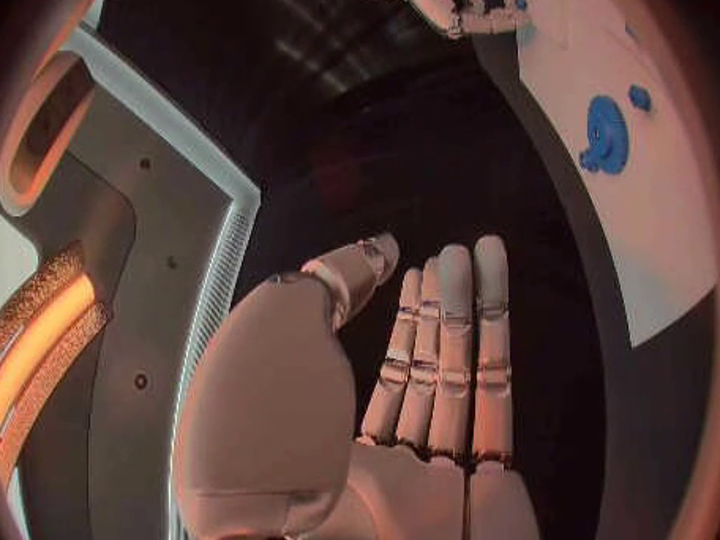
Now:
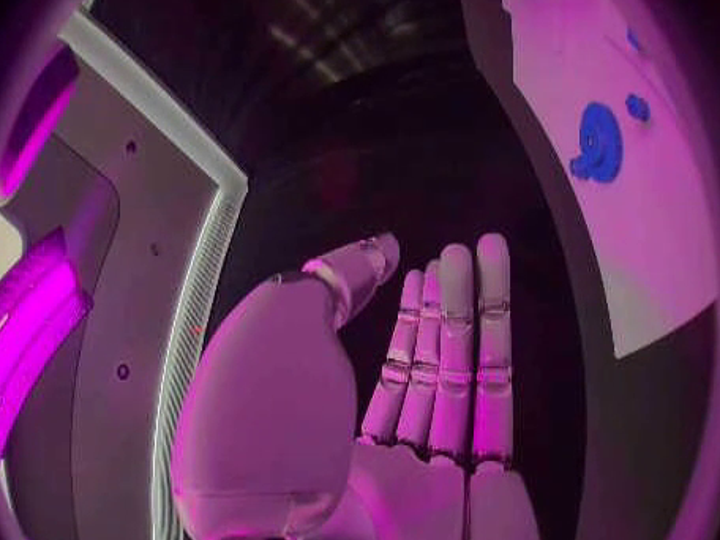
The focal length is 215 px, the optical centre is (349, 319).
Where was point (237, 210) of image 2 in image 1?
[251, 224]
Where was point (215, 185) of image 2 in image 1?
[229, 199]
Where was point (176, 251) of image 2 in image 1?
[191, 265]
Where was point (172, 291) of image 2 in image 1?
[189, 303]
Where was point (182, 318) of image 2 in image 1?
[199, 329]
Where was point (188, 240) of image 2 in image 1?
[203, 254]
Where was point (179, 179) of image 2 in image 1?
[193, 194]
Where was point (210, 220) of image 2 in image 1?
[225, 233]
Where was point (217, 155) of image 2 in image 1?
[229, 170]
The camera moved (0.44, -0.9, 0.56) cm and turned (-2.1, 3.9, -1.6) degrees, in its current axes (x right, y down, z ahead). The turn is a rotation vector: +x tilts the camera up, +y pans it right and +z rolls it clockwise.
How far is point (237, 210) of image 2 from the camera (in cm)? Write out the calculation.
Same point in image 1: (251, 224)
Lens distortion: too large to triangulate
Estimated depth: about 145.6 cm
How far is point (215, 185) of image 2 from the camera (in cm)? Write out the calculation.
Same point in image 1: (229, 199)
Lens distortion: too large to triangulate
Estimated depth: about 141.3 cm
